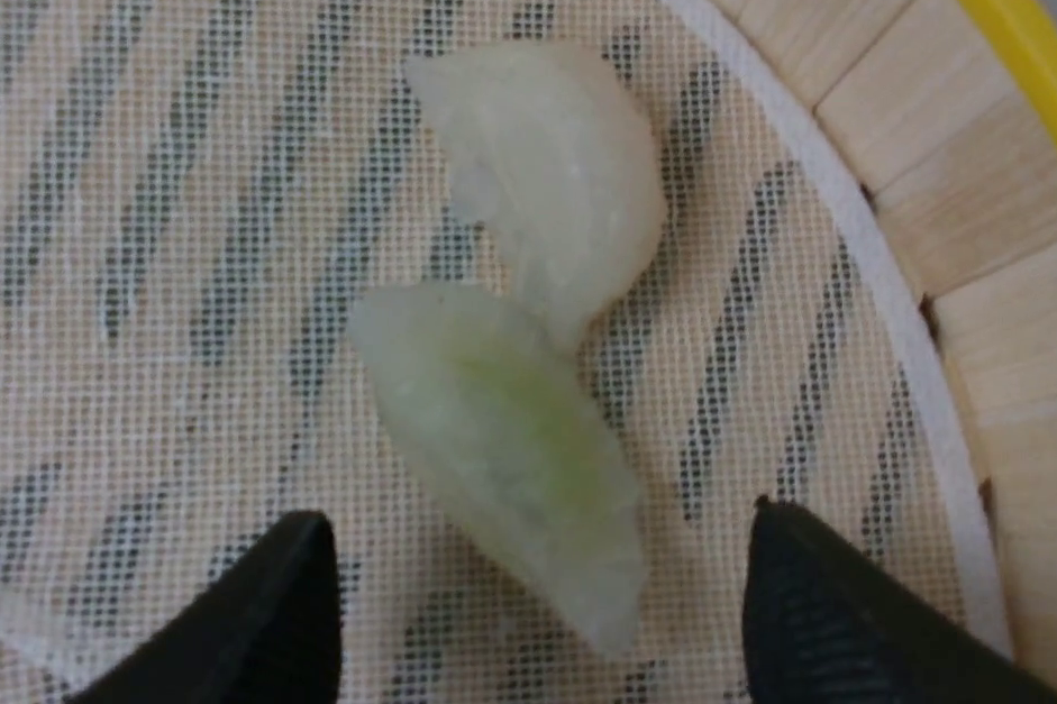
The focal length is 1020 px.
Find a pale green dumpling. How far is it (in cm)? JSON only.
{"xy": [500, 436], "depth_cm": 13.5}
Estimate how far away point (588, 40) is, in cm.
14.7
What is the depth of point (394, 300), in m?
0.138
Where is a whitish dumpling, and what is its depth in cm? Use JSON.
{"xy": [547, 166], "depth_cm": 14.2}
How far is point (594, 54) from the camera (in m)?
0.144
